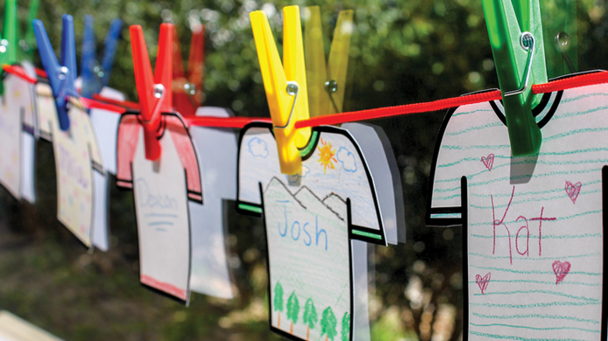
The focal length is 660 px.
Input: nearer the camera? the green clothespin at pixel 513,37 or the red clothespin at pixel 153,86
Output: the green clothespin
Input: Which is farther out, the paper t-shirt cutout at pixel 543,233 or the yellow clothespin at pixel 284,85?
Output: the yellow clothespin
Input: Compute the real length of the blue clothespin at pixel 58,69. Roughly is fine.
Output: 7 cm
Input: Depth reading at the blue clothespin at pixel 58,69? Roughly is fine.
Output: 40 cm
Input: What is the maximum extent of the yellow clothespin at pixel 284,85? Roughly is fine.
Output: 7 cm
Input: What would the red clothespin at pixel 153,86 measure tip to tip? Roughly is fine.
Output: 7 cm
